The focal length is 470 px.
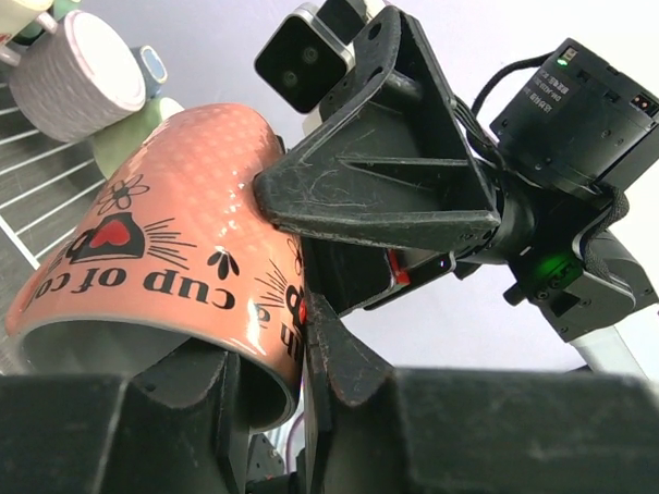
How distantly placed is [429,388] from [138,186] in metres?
0.095

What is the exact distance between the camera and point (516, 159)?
236 mm

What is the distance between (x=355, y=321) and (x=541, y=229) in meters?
0.547

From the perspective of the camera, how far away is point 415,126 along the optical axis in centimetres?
17.5

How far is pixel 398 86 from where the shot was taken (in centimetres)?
16.9

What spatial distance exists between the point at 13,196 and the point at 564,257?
0.448 metres

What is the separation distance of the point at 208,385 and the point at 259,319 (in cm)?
2.7

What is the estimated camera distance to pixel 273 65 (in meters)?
0.247

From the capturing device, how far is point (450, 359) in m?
0.814

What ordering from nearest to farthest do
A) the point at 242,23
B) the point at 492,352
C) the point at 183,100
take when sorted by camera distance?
the point at 242,23 < the point at 183,100 < the point at 492,352

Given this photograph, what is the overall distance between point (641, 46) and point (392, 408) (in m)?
0.719

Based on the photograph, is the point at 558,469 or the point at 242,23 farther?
the point at 242,23

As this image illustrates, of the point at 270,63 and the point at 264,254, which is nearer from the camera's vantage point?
the point at 264,254

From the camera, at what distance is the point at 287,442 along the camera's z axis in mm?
670

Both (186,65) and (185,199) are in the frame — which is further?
(186,65)

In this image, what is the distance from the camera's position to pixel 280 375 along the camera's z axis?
10.1 centimetres

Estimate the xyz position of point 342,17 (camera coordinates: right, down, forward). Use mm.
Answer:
(6, -116, 238)

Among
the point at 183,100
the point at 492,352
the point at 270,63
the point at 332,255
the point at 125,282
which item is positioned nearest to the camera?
the point at 125,282

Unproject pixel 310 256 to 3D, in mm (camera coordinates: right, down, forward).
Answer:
(-9, 4, 214)

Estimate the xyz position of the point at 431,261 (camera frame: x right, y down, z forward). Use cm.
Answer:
(3.9, 0.6, 18.6)

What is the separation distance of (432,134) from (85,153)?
1.631ft

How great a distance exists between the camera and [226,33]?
61.7 cm

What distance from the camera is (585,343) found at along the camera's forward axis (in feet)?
1.061
